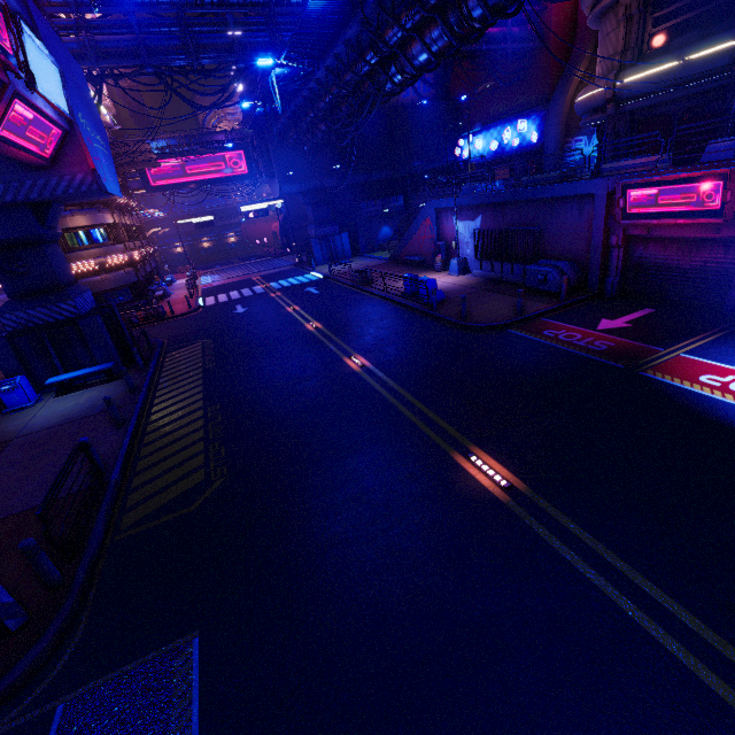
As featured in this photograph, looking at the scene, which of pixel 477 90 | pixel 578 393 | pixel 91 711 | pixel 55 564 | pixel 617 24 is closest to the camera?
pixel 91 711

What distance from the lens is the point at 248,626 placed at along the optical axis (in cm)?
560

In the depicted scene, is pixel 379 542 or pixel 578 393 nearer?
pixel 379 542

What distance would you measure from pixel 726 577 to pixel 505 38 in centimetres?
3594

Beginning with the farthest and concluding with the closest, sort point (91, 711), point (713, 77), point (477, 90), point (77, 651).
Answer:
point (477, 90) > point (713, 77) > point (77, 651) > point (91, 711)

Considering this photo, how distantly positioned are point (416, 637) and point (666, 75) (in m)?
23.3

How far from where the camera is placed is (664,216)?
13.1 metres

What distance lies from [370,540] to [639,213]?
15.2 metres

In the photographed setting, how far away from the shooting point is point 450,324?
1636 cm

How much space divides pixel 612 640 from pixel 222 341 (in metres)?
19.2

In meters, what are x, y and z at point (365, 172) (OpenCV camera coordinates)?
(-0.18, -20.56, 38.81)

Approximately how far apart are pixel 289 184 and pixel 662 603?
125ft

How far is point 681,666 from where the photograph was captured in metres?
4.34

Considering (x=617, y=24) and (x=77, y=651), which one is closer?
(x=77, y=651)

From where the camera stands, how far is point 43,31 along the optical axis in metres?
12.9

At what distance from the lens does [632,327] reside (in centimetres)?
1302

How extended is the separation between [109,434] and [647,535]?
1388 cm

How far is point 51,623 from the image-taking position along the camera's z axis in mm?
5973

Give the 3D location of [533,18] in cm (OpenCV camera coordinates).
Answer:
(1293, -2715, 2862)

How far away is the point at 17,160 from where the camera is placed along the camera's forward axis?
39.2ft

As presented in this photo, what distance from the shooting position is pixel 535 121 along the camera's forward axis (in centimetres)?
3061

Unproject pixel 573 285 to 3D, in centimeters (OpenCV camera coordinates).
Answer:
(920, -367, 1641)

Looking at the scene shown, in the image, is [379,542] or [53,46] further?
[53,46]
